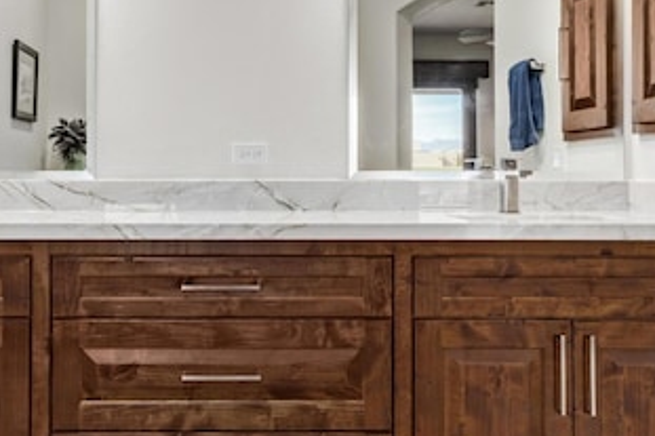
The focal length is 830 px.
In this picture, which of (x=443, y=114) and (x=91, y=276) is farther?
(x=443, y=114)

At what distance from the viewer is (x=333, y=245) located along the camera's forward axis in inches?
78.0

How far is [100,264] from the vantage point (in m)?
1.91

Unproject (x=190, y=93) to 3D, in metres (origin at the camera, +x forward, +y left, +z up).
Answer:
(2.53, 0.42, 0.38)

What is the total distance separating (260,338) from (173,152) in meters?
0.81

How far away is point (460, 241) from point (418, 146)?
67 centimetres

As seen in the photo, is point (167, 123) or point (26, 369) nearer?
point (26, 369)

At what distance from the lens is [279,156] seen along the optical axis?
2570 mm

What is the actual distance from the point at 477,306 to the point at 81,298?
3.05 feet

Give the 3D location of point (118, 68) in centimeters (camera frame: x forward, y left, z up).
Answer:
(249, 64, 46)

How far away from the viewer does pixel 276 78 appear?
2.56 metres

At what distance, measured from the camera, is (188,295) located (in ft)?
6.37

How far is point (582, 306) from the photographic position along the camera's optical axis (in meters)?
2.06

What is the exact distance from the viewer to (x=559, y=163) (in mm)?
2689

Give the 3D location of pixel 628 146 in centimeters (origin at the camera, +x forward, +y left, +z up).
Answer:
(267, -91, 22)

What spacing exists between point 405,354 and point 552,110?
107cm

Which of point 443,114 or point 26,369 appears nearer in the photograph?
point 26,369

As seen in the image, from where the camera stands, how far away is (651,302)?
6.82 feet

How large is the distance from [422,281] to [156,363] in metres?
0.65

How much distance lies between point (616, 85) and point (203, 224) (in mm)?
1447

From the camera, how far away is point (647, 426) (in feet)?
6.83
